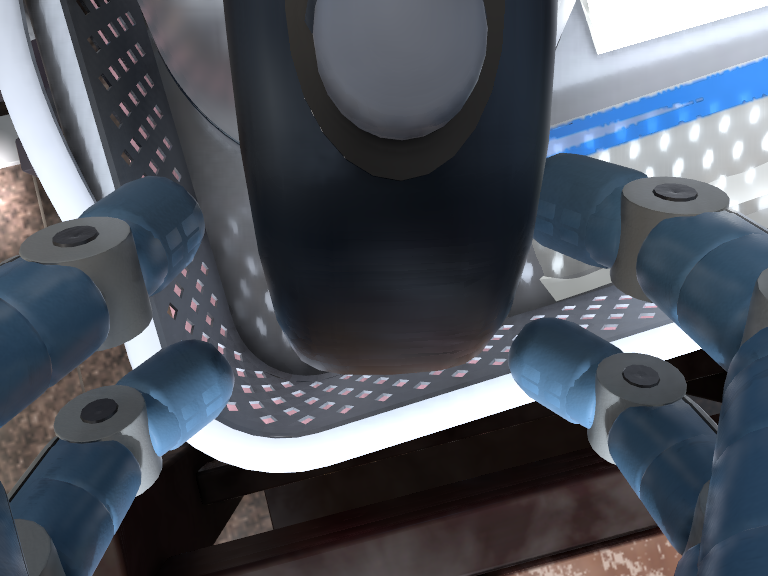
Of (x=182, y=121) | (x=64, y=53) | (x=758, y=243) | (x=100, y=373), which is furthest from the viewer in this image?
(x=100, y=373)

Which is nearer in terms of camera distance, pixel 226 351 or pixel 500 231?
pixel 500 231

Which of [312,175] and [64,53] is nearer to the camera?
[312,175]

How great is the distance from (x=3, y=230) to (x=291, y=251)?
33.69 inches

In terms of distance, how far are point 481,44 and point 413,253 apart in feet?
0.08

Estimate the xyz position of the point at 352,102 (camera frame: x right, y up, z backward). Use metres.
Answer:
(-0.003, 0.018, -0.062)

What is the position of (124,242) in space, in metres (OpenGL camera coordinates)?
(-0.039, 0.007, -0.100)

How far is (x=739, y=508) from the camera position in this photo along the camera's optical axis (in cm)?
5.4

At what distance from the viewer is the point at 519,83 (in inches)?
2.82

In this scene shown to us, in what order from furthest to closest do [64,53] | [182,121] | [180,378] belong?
1. [182,121]
2. [64,53]
3. [180,378]

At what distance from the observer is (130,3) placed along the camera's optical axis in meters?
0.26

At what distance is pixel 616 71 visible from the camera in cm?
27.6

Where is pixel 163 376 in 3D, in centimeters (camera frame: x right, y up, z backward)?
(-4.4, -1.8, -13.0)

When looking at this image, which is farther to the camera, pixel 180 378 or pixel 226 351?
pixel 226 351

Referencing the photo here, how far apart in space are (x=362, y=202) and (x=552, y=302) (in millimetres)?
210

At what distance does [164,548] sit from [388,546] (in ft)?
0.48

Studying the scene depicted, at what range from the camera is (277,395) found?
0.24 m

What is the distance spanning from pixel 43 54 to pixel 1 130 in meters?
0.70

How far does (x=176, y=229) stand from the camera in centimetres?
11.5

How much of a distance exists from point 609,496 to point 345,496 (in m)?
0.36

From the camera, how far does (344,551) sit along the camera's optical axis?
35.0 centimetres

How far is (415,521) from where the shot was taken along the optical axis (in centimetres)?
35.4

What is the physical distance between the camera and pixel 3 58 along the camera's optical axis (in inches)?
7.40
